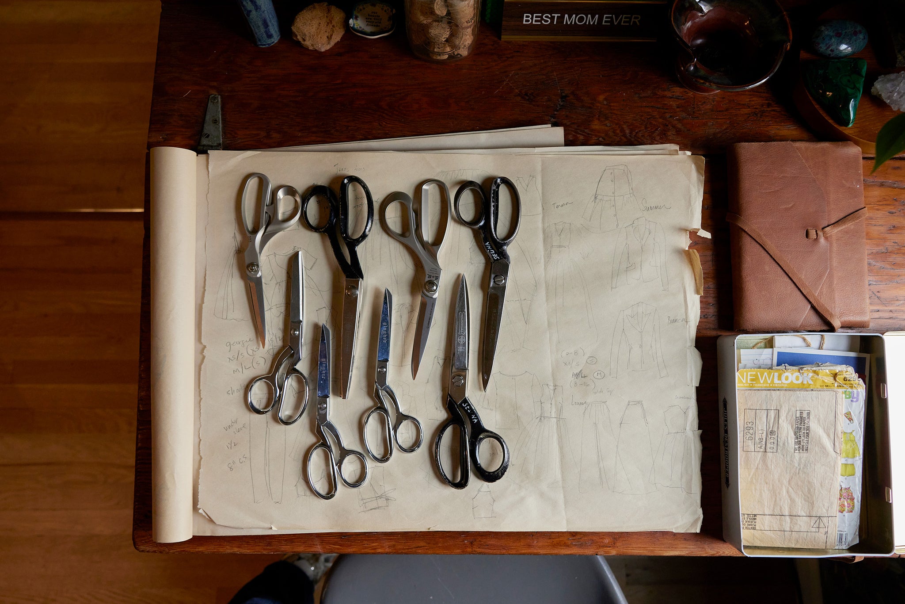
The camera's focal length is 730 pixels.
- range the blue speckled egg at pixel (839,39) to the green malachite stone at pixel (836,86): 5.8 centimetres
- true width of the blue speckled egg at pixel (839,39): 4.3 centimetres
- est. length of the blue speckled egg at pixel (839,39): 6.3 centimetres
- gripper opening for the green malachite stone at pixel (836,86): 6.7 centimetres
